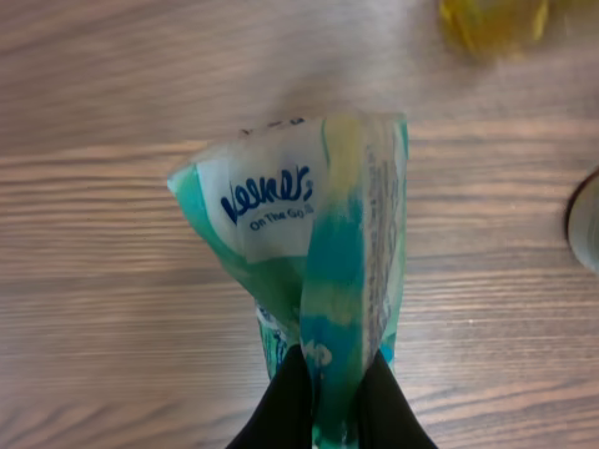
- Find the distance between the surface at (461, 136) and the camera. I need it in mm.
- Close to 205 mm.
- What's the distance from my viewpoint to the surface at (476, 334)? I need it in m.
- The surface at (476, 334) sits about 0.237 m away.
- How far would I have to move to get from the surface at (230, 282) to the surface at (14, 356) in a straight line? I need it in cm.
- It's about 15.2 cm.
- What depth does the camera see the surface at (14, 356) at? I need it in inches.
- Estimated at 10.6 in.
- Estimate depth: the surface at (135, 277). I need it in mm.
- The camera is 245 mm from the surface at (135, 277).
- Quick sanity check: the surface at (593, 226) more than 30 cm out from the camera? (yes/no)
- no
